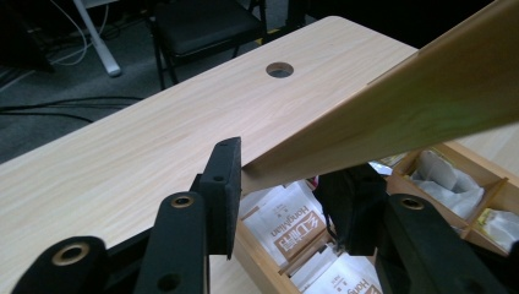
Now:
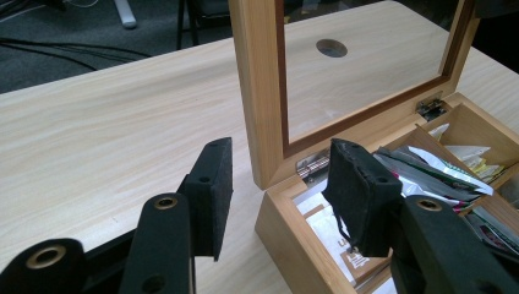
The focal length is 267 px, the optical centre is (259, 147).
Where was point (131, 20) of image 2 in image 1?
[115, 68]
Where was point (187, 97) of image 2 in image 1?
[158, 137]
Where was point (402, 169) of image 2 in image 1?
hidden
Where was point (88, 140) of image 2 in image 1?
[79, 188]
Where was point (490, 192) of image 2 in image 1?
[389, 173]
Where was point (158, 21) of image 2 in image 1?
[141, 64]
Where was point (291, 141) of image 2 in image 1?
hidden
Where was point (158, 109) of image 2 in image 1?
[134, 152]
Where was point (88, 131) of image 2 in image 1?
[78, 181]
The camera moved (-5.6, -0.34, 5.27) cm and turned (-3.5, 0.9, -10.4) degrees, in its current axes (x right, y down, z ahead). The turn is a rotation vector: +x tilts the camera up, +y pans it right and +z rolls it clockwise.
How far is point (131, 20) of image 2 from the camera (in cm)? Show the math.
Same point in image 1: (115, 68)
Lens distortion: small
With the camera's turn undone = (115, 68) rotated by (3.5, -0.9, 10.4) degrees = (125, 23)
Disparity in x = 125 - 131 = -6 px, too small to triangulate
Depth by eye ≈ 143.6 cm
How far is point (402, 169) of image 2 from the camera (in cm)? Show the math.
Same point in image 1: hidden, so can't triangulate
Depth by eye ≈ 19.2 cm
